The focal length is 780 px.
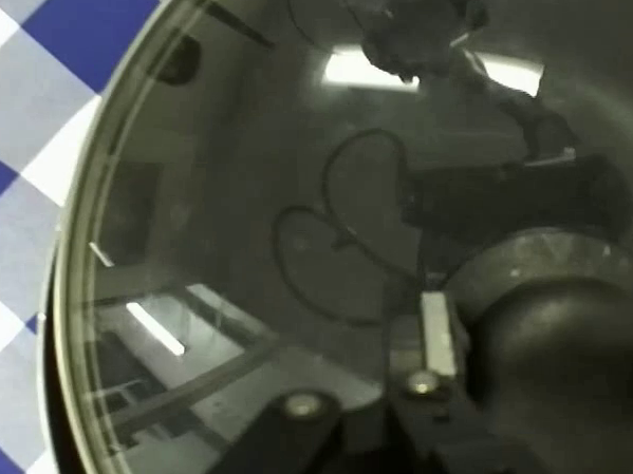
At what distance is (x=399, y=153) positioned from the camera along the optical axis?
20.5 centimetres

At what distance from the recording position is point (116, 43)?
313 millimetres

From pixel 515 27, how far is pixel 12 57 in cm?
20.6

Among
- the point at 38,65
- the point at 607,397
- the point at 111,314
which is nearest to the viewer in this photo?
the point at 607,397

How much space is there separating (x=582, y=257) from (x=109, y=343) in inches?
5.16

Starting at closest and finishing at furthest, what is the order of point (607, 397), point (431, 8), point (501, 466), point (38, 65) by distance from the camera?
point (501, 466) → point (607, 397) → point (431, 8) → point (38, 65)

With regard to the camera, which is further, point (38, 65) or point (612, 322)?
point (38, 65)

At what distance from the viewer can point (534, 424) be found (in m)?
0.150

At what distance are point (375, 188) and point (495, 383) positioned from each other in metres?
0.073

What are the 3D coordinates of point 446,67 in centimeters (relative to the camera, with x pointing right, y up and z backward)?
(3.4, 4.4, -19.8)

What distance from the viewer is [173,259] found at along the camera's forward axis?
220mm

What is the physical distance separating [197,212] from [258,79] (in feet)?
0.131

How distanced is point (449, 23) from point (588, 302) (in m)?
0.084

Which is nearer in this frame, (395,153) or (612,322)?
(612,322)

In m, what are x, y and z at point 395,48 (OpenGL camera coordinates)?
(0.021, 0.049, -0.199)

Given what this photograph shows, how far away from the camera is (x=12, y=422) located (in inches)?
12.68

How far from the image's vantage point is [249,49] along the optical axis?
0.207 meters

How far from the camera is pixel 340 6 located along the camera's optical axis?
0.655 ft

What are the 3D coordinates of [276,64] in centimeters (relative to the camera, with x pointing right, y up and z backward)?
(-1.0, 4.5, -20.7)

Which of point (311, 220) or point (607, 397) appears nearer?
point (607, 397)

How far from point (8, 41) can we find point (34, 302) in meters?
0.100

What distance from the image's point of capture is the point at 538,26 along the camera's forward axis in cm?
19.2

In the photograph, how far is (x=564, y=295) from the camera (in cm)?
15.2
